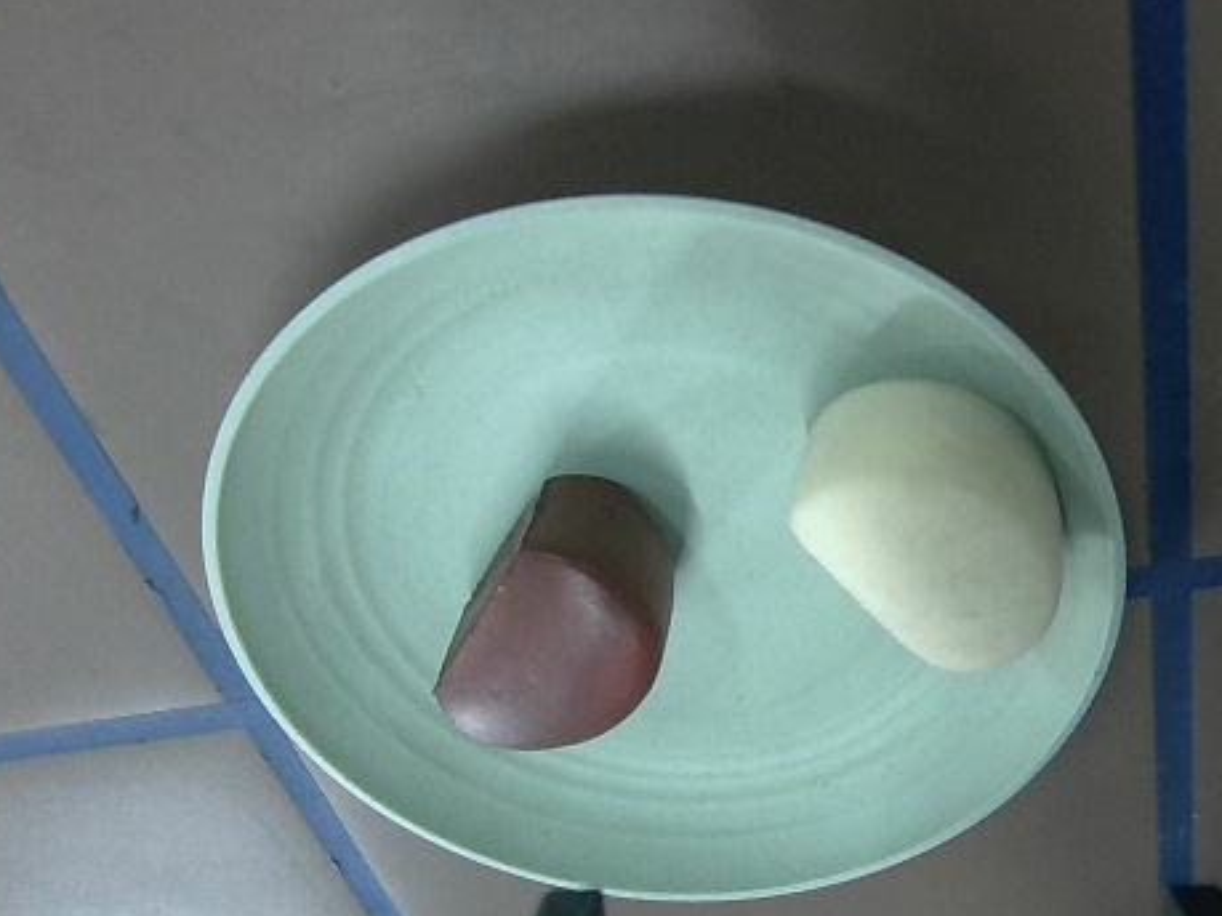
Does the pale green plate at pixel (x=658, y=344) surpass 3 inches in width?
Yes.
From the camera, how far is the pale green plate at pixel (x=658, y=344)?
25.6 centimetres.
